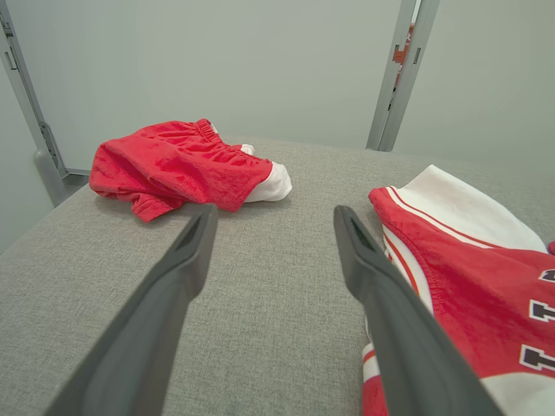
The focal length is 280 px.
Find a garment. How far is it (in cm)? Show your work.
Pixel: (167, 166)
Endpoints: (90, 180), (262, 159)
Apparent span = √((262 - 90)² + (180 - 159)²) = 173 px
Actual span ≈ 18.2 cm
Depth = focal length × actual span / apparent span = 280 × 18.2 / 173 = 29.5 cm
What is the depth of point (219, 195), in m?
0.267
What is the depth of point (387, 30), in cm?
62.1
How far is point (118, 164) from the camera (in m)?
0.285
